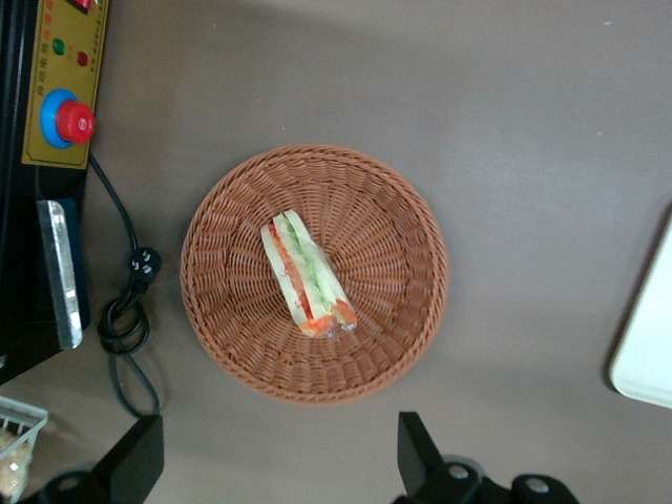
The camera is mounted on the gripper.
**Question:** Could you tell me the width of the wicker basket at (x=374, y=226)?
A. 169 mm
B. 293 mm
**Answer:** B.

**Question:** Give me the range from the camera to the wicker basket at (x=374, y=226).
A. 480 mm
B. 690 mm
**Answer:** A.

